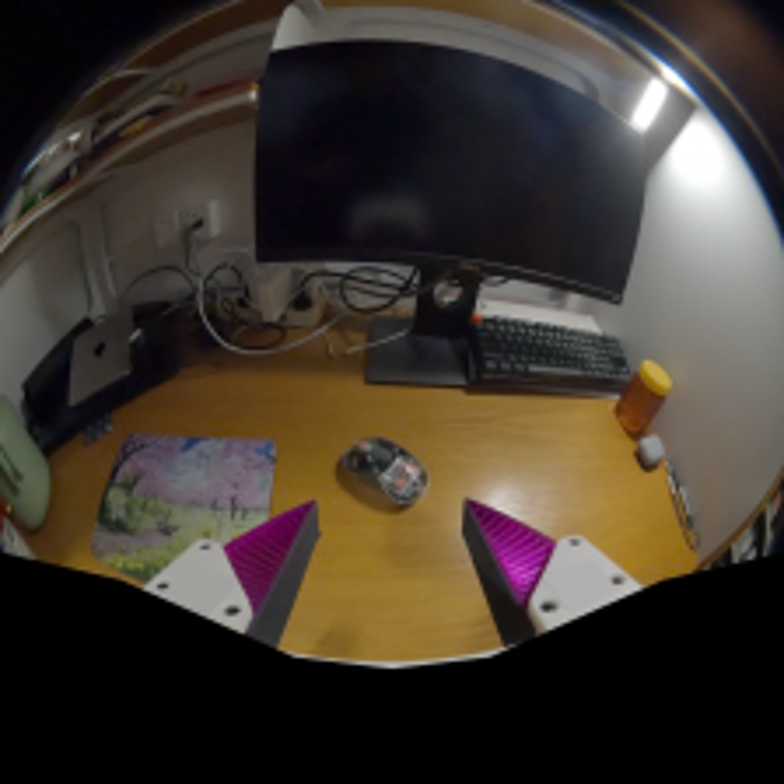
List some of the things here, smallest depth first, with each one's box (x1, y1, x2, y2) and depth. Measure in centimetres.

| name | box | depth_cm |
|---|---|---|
| floral mouse pad | [91, 434, 276, 584] | 27.6 |
| black computer mouse | [340, 438, 427, 504] | 32.2 |
| orange pill bottle | [616, 360, 672, 438] | 36.9 |
| black keyboard | [469, 318, 630, 396] | 45.5 |
| white power outlet | [154, 210, 178, 248] | 46.2 |
| white power outlet | [178, 200, 220, 238] | 46.9 |

